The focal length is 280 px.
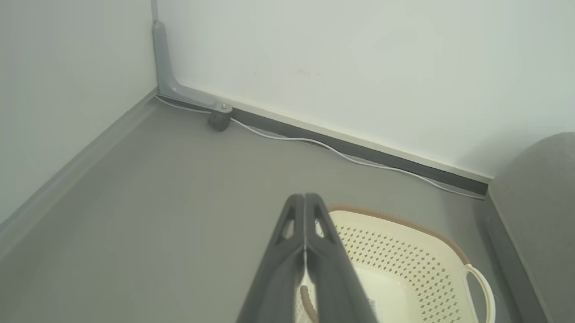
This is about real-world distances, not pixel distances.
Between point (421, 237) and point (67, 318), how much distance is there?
1.931 feet

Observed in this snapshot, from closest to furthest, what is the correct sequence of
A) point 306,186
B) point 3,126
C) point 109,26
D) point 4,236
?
1. point 3,126
2. point 4,236
3. point 109,26
4. point 306,186

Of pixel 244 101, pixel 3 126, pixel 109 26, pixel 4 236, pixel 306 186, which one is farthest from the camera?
pixel 244 101

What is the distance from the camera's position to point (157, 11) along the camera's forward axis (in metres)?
0.671

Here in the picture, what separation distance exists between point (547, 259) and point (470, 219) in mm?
276

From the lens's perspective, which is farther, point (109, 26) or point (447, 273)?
point (109, 26)

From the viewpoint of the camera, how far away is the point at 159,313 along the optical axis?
453mm

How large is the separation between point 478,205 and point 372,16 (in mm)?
624

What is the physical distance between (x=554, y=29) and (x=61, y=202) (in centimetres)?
106.7

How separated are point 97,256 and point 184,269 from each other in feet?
0.500

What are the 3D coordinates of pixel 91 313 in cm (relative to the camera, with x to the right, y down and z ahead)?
(-30.2, 23.4, 44.1)

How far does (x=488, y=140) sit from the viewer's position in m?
0.732

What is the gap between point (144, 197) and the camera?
0.612m

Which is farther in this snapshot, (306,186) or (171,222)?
(306,186)

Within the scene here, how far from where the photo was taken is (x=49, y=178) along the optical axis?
0.529 m

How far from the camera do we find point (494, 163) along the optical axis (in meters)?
0.776

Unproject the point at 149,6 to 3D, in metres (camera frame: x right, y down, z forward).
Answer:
(-0.308, -0.348, 0.639)

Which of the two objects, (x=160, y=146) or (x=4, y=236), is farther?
(x=160, y=146)

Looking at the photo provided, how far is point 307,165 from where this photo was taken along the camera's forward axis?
0.777m

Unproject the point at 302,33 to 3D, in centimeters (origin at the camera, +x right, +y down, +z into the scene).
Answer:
(3.5, -30.3, 65.6)

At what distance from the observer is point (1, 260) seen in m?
0.473

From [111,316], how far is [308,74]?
0.635 meters

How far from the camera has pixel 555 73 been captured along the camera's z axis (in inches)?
22.63
